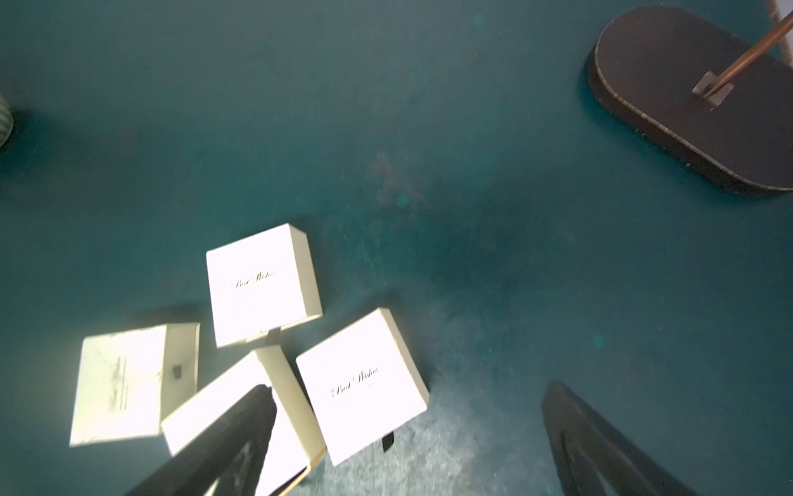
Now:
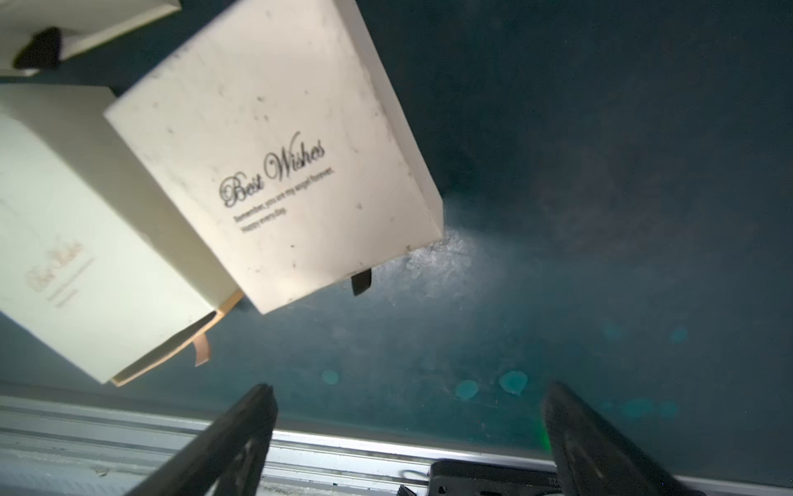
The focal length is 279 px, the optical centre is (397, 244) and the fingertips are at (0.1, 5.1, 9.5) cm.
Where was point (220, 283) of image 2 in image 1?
[316, 445]
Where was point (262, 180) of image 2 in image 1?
[350, 384]
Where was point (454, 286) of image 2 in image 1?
[442, 457]
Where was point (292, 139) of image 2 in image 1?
[364, 368]
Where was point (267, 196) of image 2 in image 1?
[352, 392]
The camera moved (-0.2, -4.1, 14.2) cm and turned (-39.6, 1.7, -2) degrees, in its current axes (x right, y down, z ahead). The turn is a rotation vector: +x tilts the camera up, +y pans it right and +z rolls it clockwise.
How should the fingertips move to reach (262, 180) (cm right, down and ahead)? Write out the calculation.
Same point in image 1: (350, 384)
Lens distortion: small
Without the rotation = (350, 384) rotated by (39.6, -1.7, 2) degrees = (344, 178)
Shift in x = 344 - 262 = 82 px
Pixels from centre = 344 - 397 = -53 px
Depth = (focal length × move right - pixels from centre × move ahead) / shift = (279 × (-0.2) - (-53) × 14.2) / 82 = (-55.8 - (-752.6)) / 82 = 696.8 / 82 = 8.5 cm
Right of the camera ≈ -4.1 cm
Down from the camera ≈ -1.8 cm
Offset = (right, down, depth) - fingertips = (-4.1, -1.8, 8.5) - (0.1, 5.1, 9.5) = (-4.2, -6.9, -1.0) cm
Is that point where the fingertips would close? no
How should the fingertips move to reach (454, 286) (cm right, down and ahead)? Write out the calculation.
Same point in image 1: (442, 457)
Lens distortion: small, but non-square pixels can throw off triangulation
Depth by eye ≈ 14.3 cm
Right of the camera ≈ 2.9 cm
Down from the camera ≈ 2.0 cm
Offset = (right, down, depth) - fingertips = (2.9, 2.0, 14.3) - (0.1, 5.1, 9.5) = (2.8, -3.1, 4.8) cm
Is that point where the fingertips would close? no
